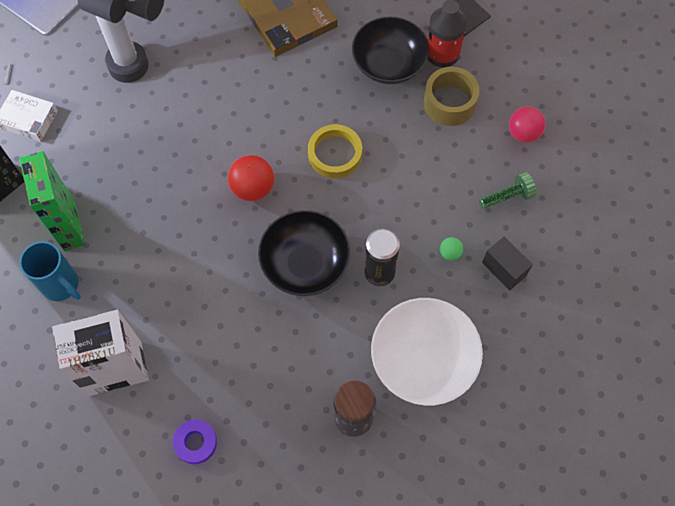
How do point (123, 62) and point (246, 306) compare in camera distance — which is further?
point (123, 62)

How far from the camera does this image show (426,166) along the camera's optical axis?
1.628m

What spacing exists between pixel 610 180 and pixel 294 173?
0.571 m

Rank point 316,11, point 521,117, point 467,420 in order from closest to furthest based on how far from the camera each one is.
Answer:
point 467,420
point 521,117
point 316,11

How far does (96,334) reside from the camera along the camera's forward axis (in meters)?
1.329

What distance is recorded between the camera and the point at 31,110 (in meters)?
1.643

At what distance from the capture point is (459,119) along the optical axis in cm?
164.1

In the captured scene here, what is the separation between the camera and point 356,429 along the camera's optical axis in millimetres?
1384

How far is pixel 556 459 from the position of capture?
142.7 cm

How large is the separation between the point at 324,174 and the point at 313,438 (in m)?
0.473

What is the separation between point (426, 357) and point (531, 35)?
2.251 ft

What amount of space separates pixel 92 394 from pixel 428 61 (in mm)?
868

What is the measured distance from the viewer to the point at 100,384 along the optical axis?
1430mm

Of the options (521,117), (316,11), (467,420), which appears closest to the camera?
(467,420)

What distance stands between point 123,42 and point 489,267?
30.21 inches

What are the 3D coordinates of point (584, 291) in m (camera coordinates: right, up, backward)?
(0.424, -0.066, -1.535)

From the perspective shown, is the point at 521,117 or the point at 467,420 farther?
the point at 521,117

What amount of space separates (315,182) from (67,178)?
0.452 metres

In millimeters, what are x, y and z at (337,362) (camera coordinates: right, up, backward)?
(1, -182, -1489)

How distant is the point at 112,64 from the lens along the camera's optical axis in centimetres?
167.2

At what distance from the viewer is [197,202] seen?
1.601 metres

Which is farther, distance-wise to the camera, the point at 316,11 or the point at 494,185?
the point at 316,11

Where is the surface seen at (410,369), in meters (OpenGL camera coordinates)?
(0.121, -0.193, -1.479)
